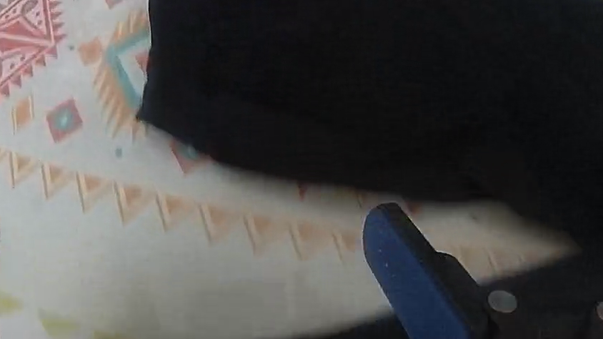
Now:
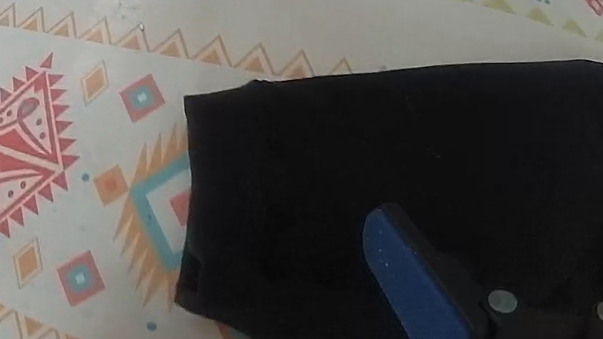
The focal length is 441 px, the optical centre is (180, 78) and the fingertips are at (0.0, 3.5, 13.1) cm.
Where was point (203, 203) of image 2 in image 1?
[160, 54]
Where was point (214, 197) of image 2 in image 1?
[169, 49]
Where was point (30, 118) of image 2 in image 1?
[30, 12]
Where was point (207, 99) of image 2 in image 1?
out of view
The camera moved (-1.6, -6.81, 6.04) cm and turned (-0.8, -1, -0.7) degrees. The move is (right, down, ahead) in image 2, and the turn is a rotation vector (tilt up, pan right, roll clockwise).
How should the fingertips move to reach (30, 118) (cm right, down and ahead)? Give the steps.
In image 1: (30, 12)
Lens distortion: small
Corrected for the turn = (30, 12) rotated by (0.8, 1, 0.7) degrees = (39, 4)
Shift in y = 4 - 118 = -114 px
Pixels from centre = 4 - 78 = -74 px
Depth = (focal length * move down - pixels from centre * move ahead) / shift = (441 * (-6.81) - (-74) * 6.04) / (-114) = (-3003.21 - (-446.96)) / (-114) = -2556.25 / (-114) = 22.4 cm
Right of the camera: about -8.0 cm
Down from the camera: about 2.1 cm
From the fingertips = (right, down, depth) - fingertips = (-8.0, 2.1, 22.4) - (0.0, 3.5, 13.1) = (-8.0, -1.4, 9.3) cm
Would closing now pinch that exact spot? no
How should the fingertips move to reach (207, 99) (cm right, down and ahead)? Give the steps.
In image 1: out of view, so can't triangulate
Estimated depth: about 19.4 cm
Right of the camera = (x - centre x) * depth / focal length = (207 - 180) * 19.4 / 441 = 1.2 cm
Down from the camera = (y - centre y) * depth / focal length = (99 - 78) * 19.4 / 441 = 0.9 cm
From the fingertips = (right, down, depth) - fingertips = (1.2, 0.9, 19.4) - (0.0, 3.5, 13.1) = (1.2, -2.6, 6.3) cm
Would closing now pinch that exact spot? no
